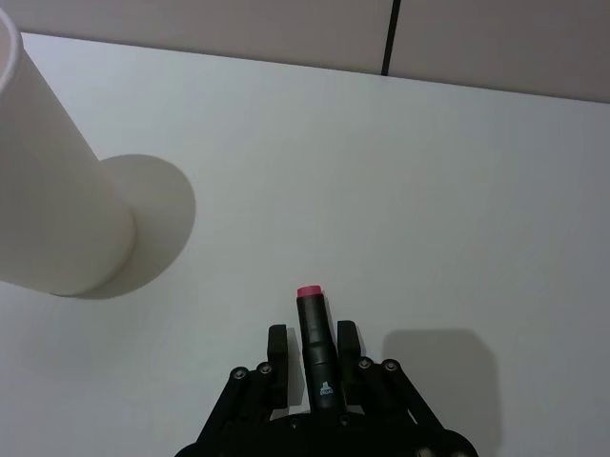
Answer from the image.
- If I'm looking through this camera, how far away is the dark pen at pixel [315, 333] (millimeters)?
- The camera is 166 mm from the dark pen at pixel [315, 333].
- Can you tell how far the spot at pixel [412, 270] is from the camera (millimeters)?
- Looks like 207 mm.
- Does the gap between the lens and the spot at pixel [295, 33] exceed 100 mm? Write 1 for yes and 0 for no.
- 1
